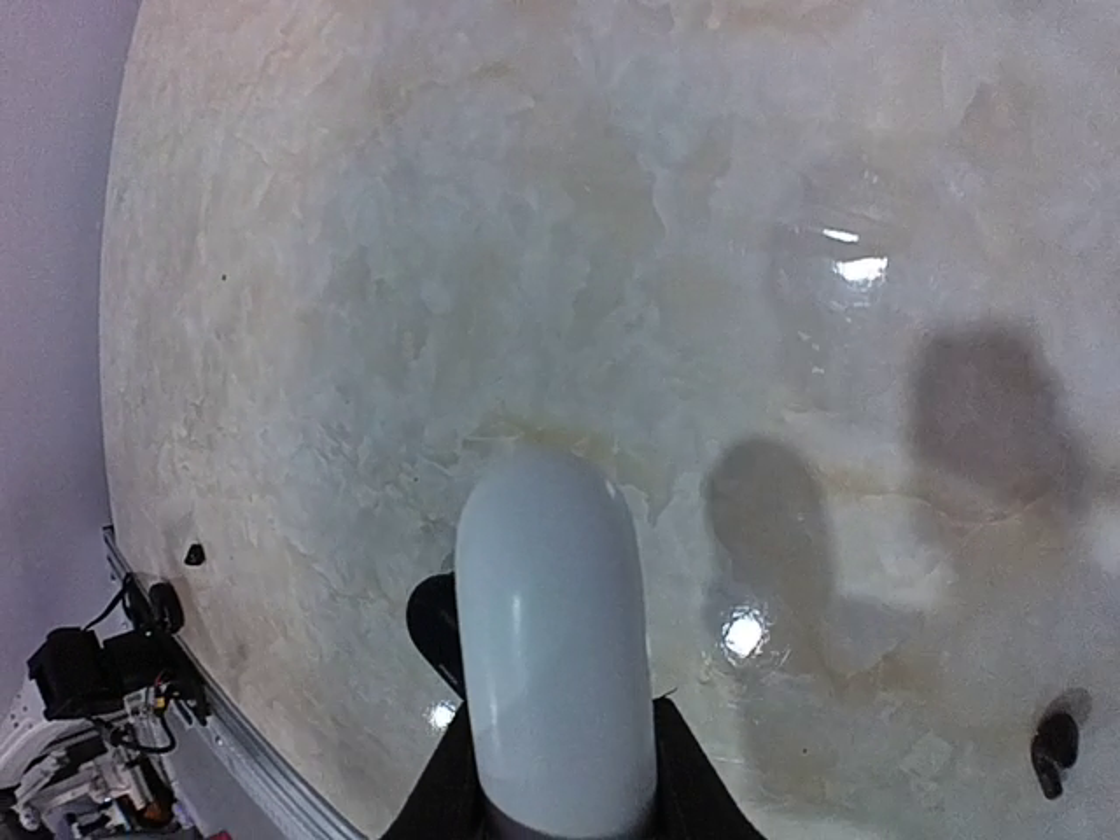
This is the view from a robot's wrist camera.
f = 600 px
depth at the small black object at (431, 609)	21.0 centimeters
